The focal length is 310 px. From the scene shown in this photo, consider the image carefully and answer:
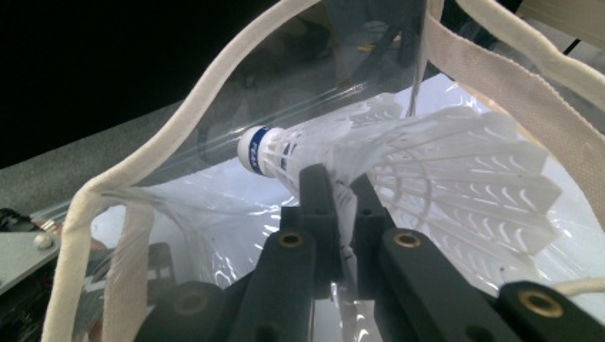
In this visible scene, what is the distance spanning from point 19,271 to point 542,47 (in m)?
0.224

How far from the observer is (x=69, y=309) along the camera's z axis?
11.1cm

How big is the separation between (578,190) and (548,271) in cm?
10.4

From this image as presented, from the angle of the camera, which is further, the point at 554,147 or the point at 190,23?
the point at 190,23

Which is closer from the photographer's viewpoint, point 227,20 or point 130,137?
point 227,20

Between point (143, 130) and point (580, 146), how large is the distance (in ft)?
4.659

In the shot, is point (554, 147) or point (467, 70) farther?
point (467, 70)

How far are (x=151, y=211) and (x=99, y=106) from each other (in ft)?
3.153

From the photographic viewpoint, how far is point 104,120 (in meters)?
0.980

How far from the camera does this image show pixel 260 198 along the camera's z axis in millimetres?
327

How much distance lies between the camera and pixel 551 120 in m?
0.160

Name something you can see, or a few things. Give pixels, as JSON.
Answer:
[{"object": "white feather shuttlecock", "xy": [398, 153]}]

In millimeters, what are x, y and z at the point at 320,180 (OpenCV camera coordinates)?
(6, 3, 102)

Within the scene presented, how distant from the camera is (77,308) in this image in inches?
4.46

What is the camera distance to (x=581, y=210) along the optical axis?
0.299 m

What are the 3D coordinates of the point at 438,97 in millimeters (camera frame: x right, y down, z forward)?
(178, -95, 404)

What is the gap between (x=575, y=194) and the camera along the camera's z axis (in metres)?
0.309

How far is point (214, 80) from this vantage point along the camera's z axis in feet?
0.446
